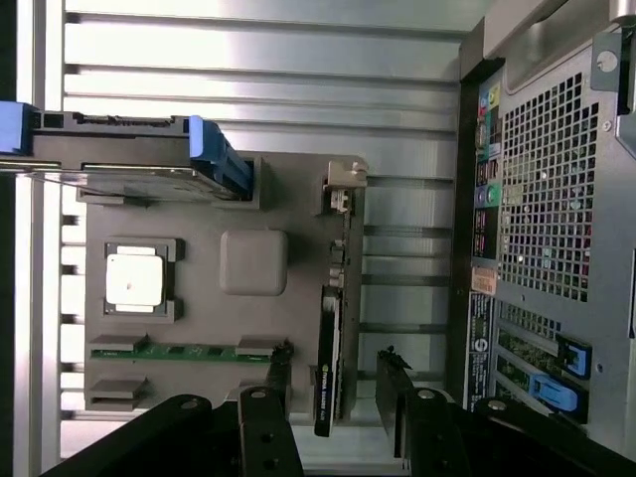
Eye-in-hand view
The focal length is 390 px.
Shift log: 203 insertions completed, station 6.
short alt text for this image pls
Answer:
Gripper above computer parts and PC case
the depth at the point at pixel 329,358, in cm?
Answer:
Relative to the camera, the point at pixel 329,358 sits at a depth of 24.0cm.
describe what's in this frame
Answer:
A gripper's dark fingers reach in over a grey board fitted with computer parts on a ribbed metal surface, with an open-mesh metal PC case on the right.
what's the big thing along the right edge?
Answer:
a metal computer case
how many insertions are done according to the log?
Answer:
The log says 203 insertions are completed.
